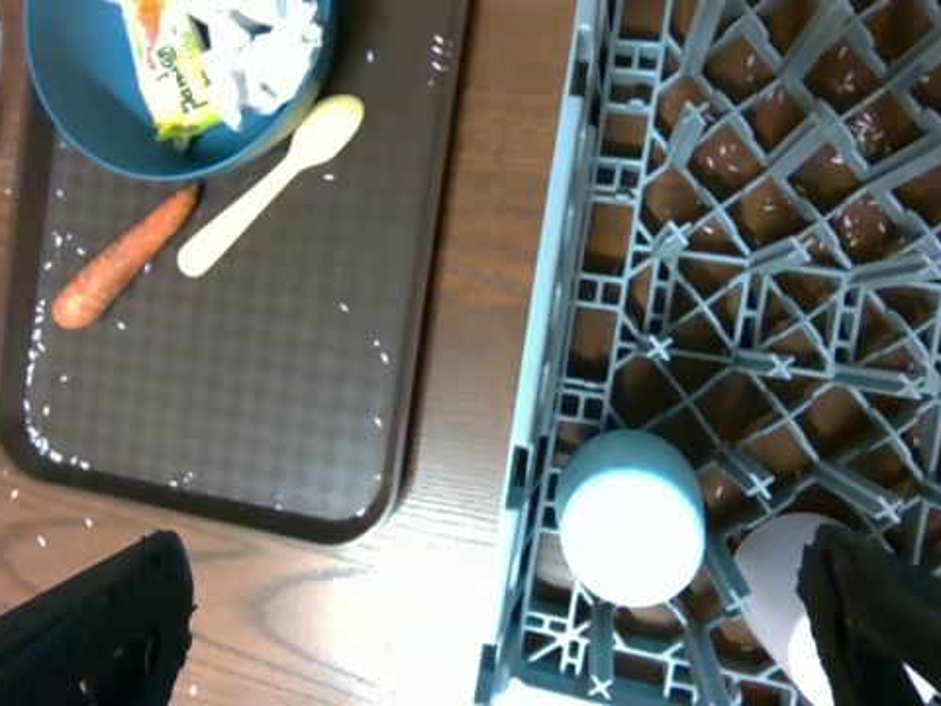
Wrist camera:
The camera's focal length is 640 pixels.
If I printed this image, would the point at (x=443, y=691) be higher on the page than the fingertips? No.
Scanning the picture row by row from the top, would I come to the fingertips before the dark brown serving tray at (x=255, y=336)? No.
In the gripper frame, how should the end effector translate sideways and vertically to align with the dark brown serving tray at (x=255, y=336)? Shift 6.0 inches to the left and 3.7 inches down.
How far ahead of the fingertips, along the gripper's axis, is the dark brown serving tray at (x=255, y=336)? Looks like 12.3 inches.
